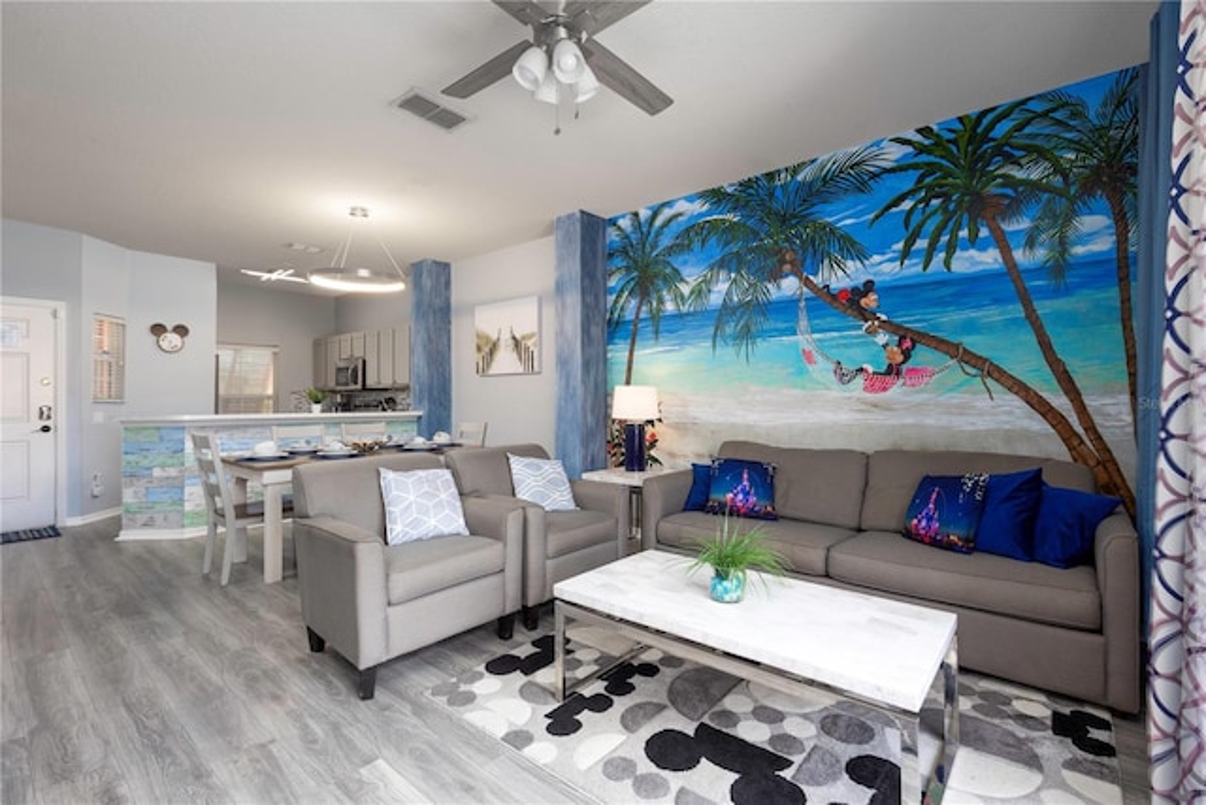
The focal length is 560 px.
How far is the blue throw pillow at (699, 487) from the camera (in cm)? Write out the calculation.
Edges: (704, 463), (694, 511)
True size ≈ 31.0 cm
Apparent size = √((704 - 694)² + (511 - 463)²) = 49 px
Depth = focal length · true size / apparent size = 560 · 31.0 / 49 = 354.3 cm
